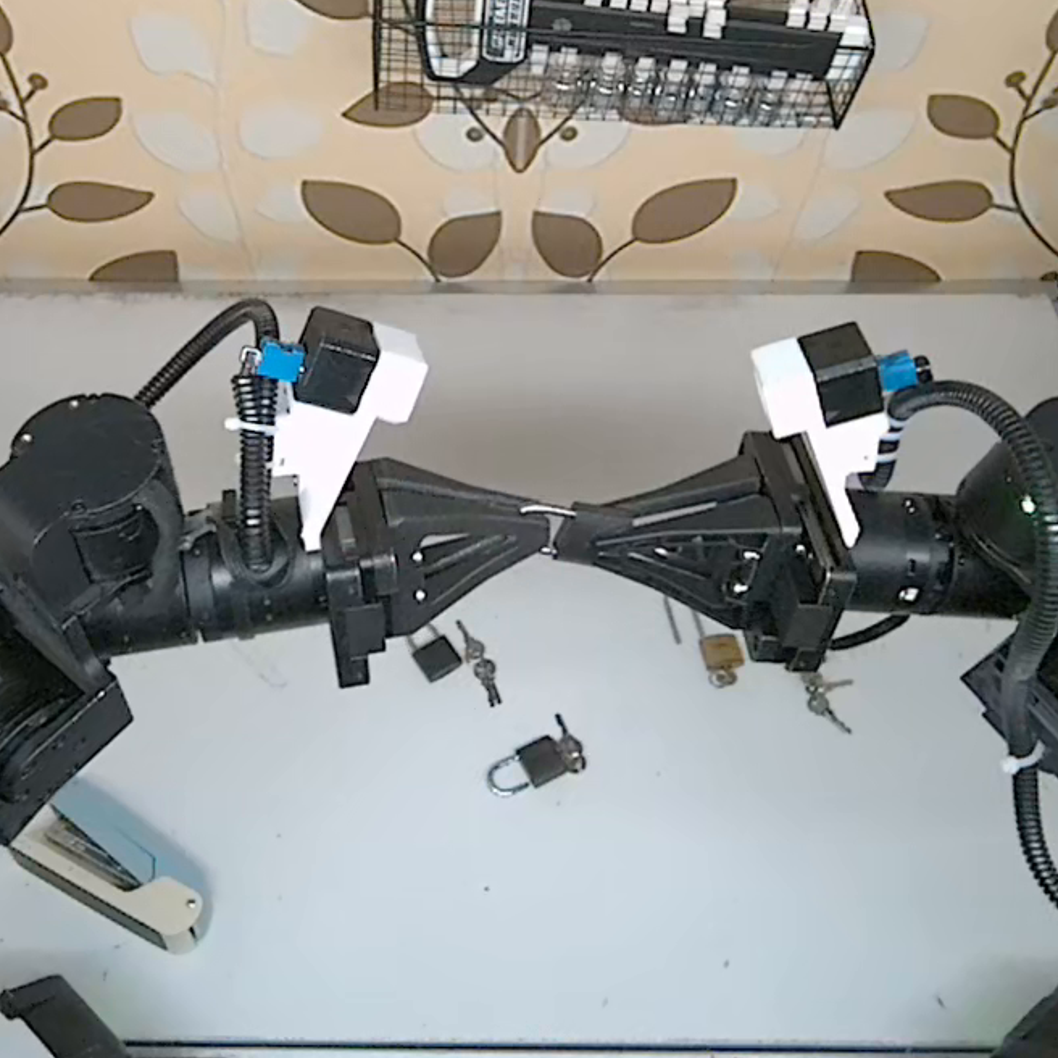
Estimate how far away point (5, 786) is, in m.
0.430
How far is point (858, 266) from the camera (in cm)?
125.2
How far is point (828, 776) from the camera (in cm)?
92.7
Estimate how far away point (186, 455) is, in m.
0.460
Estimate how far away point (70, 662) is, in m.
0.465
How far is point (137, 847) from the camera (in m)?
0.839
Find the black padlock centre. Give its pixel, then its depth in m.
(549, 757), 0.906 m
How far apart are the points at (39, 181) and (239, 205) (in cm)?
19.7
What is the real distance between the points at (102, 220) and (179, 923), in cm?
69.2
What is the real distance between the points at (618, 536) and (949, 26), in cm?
72.6
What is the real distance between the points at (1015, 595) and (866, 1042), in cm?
42.4
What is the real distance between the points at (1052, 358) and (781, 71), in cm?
52.1
